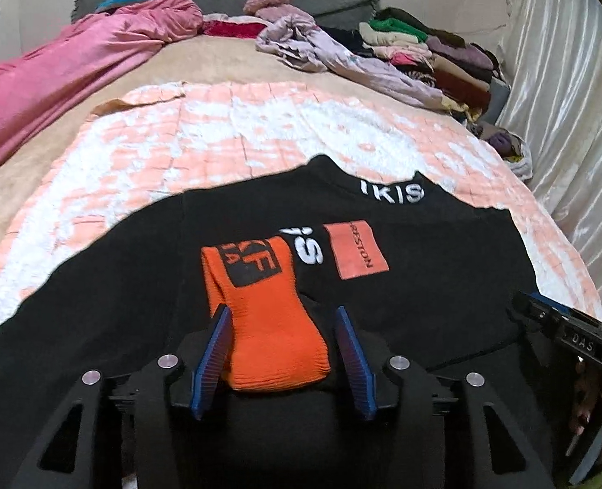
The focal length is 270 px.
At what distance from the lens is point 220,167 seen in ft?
0.780

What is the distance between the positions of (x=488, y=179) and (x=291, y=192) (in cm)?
44.8

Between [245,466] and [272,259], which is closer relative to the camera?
[245,466]

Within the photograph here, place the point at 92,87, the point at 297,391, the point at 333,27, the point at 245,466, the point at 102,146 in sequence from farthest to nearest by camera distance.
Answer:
the point at 333,27, the point at 92,87, the point at 102,146, the point at 297,391, the point at 245,466

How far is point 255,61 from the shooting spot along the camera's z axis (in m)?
0.644

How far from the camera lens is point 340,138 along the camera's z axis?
343 mm

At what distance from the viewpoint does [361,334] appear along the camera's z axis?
3.72 inches

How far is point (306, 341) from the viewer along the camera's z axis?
126 mm

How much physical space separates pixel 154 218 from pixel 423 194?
0.262 m

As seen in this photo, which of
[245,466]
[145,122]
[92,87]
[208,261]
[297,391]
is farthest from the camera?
[92,87]

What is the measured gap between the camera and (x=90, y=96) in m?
0.356

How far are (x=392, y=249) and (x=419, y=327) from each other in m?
0.066

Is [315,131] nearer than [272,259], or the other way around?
[272,259]

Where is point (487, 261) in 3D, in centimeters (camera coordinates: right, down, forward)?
(19.2, 1.7, 22.6)

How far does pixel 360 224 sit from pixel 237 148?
0.159 m

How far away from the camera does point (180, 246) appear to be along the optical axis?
0.144 m

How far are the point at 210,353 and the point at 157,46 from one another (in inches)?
42.29

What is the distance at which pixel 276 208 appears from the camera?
0.186 m

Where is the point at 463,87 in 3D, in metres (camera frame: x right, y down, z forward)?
(1.093, -1.028, 1.297)

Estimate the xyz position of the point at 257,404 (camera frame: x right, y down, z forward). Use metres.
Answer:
(-0.020, 0.078, 0.112)

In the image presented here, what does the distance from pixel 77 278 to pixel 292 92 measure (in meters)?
0.453

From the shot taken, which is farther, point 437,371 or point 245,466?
point 437,371

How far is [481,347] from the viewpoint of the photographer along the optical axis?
0.158m
